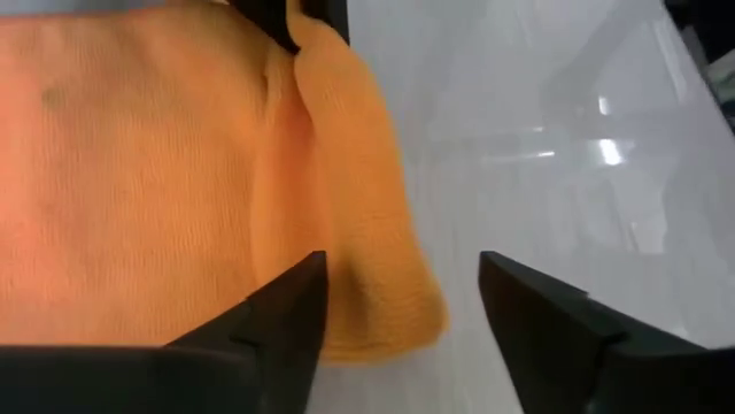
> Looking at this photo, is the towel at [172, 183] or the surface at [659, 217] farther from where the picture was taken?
the surface at [659, 217]
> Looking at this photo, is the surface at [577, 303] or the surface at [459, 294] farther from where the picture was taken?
the surface at [459, 294]
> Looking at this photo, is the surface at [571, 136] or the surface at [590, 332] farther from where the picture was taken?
the surface at [571, 136]
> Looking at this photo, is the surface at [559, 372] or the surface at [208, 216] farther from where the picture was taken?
the surface at [208, 216]
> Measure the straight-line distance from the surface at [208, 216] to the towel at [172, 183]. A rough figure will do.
0.02 m
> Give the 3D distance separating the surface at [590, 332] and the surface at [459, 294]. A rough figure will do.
0.09 m
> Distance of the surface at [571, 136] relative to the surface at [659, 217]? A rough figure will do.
0.06 m
